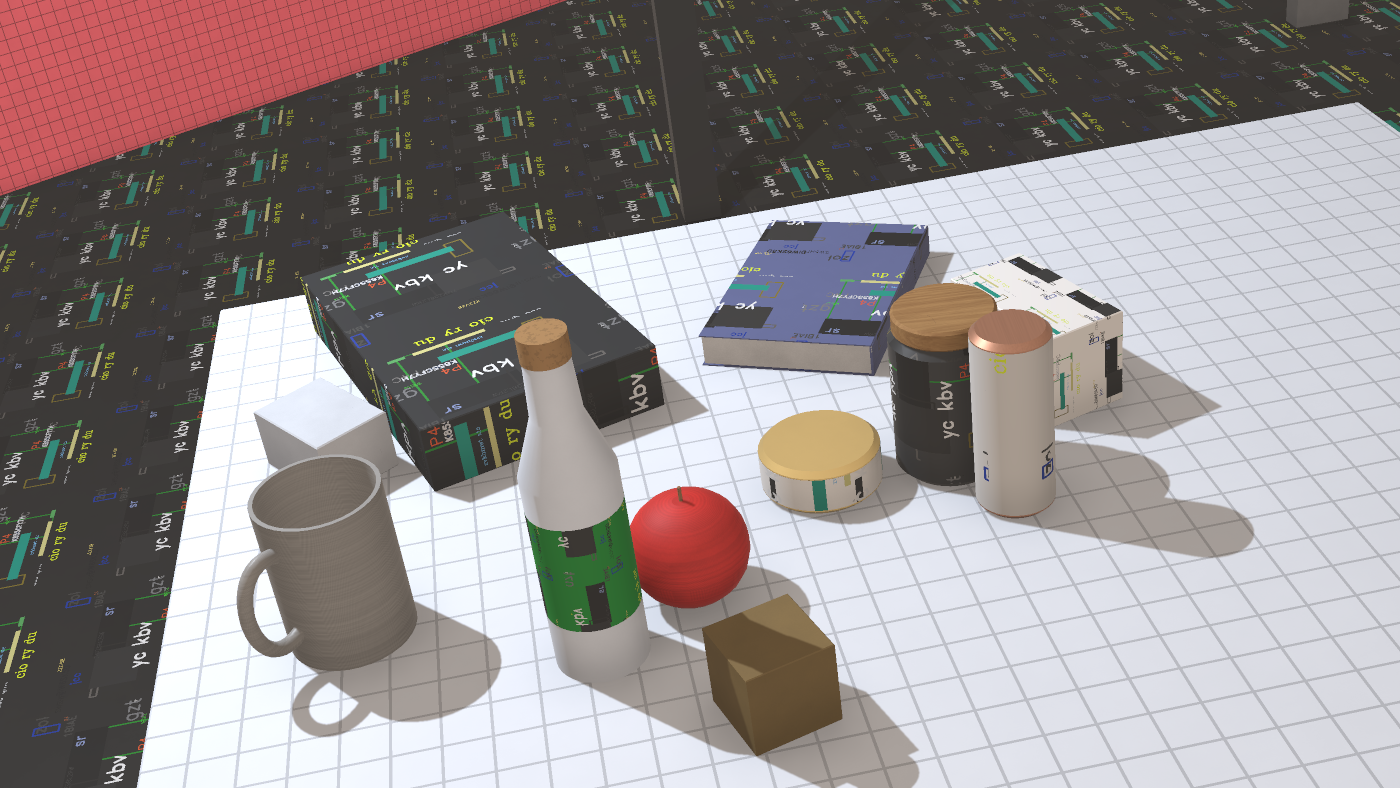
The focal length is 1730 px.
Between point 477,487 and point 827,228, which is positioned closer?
point 477,487

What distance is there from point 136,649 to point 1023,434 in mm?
1720

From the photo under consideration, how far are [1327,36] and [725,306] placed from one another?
290.3 centimetres

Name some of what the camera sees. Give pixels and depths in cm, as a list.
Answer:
- book [816,297]: 138.6 cm
- jar [934,380]: 113.8 cm

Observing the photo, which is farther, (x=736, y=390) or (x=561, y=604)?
(x=736, y=390)

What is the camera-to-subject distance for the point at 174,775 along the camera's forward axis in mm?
1032

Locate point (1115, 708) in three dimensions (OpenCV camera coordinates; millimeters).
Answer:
(236, 179, 982)

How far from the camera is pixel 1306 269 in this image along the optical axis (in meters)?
1.381

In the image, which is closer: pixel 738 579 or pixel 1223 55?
pixel 738 579

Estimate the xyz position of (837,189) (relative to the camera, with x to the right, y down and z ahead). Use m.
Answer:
(0.277, -0.412, 3.478)

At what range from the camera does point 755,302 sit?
1.391 metres

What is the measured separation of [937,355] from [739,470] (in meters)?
0.183

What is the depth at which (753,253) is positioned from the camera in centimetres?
146.6

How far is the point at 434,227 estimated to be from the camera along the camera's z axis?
3.563 metres

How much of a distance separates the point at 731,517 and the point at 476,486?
0.255 meters

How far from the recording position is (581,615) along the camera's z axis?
103.0 cm

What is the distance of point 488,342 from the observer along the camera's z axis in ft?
4.373

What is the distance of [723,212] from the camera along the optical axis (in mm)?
3452
